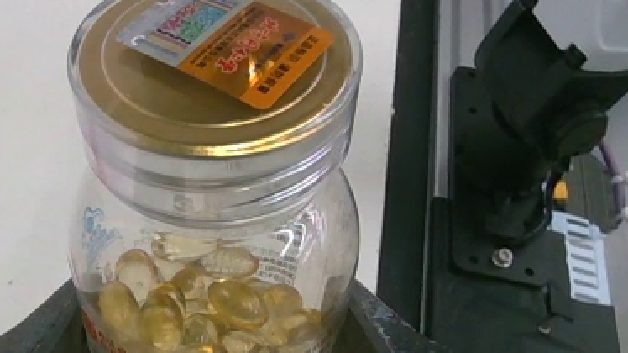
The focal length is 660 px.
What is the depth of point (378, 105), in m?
0.537
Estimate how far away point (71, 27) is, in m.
0.551
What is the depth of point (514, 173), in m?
0.464
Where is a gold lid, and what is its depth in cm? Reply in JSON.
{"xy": [160, 110], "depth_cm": 8.1}
